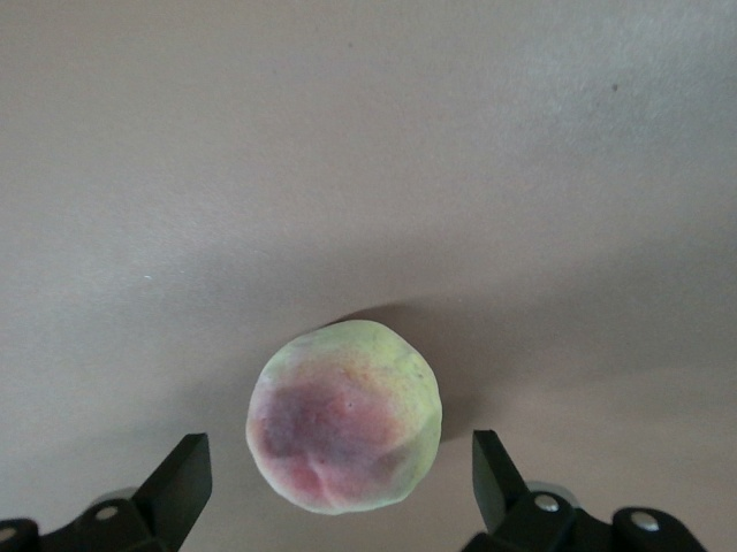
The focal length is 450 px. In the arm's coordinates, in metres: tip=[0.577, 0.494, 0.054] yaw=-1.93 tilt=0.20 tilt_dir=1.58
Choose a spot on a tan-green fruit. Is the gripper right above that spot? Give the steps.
Tan-green fruit: at (347, 413)
Where the gripper would land: (341, 439)
Offset right in the picture ~ 0.004 m
Offset up in the picture ~ 0.017 m
Picture right, in the arm's axes = (cos(yaw), sin(yaw)) = (cos(-1.93), sin(-1.93)) = (-0.352, -0.936)
Picture up, in the arm's axes = (-sin(yaw), cos(yaw)) = (0.936, -0.352)
Move = offset right * picture right + offset up * picture up = 0.004 * (-0.352, -0.936) + 0.017 * (0.936, -0.352) = (0.015, -0.010) m
Goal = tip + move = (0.577, 0.494) + (0.015, -0.010) = (0.592, 0.484) m
Distance to move = sqrt(0.015**2 + (-0.010)**2) = 0.018 m
Lined up (within 0.02 m)? 0.018 < 0.02, so yes
